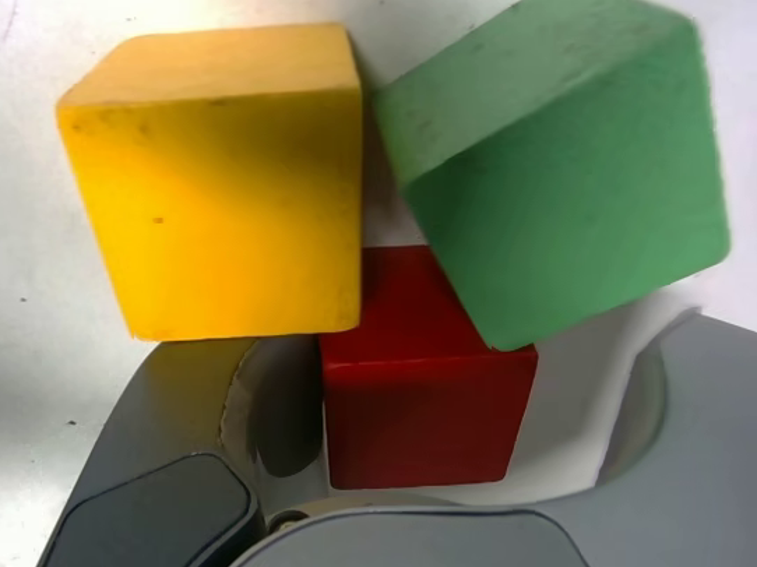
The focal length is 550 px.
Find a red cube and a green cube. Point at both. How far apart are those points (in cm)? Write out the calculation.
Red cube: at (425, 379), depth ≈ 10.0 cm
Green cube: at (557, 161), depth ≈ 7.6 cm
Gap in the image plane ≈ 3.5 cm
Depth gap = 10.0 - 7.6 = 2.4 cm
Distance = √(gap in the image plane² + depth gap²) = √(3.5² + 2.4²) = 4.2 cm
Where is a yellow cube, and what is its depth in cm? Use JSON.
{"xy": [221, 185], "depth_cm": 7.8}
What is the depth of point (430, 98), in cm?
9.1
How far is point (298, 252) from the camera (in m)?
0.085
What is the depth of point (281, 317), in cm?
9.2
